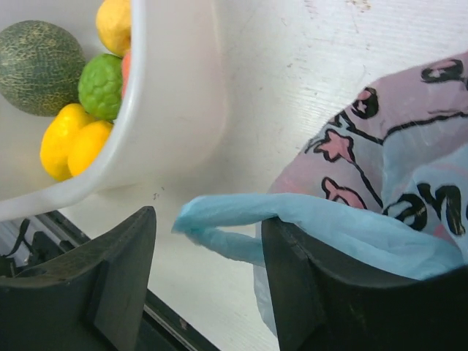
Select right or left: which side of the plastic bag seen at (415, 156) is the gripper on in the image?
A. left B. right
Answer:
A
Does shifting the gripper leftward increase its distance from the dark green oblong fruit seen at (36, 51)?
A. Yes B. No
Answer:
B
Horizontally in the frame, is the white slotted plastic tub seen at (170, 123) to the right or left of the hand?
A. left B. right
Answer:
A
In camera depth, does carrying the white slotted plastic tub seen at (170, 123) to the dark green oblong fruit seen at (36, 51) take it farther from the lens or closer to the lens?
A. closer B. farther
Answer:
B
Looking at the dark green oblong fruit seen at (36, 51), would the plastic bag seen at (415, 156) have to come closer to the camera or go farther from it to end up there?
A. closer B. farther
Answer:
B
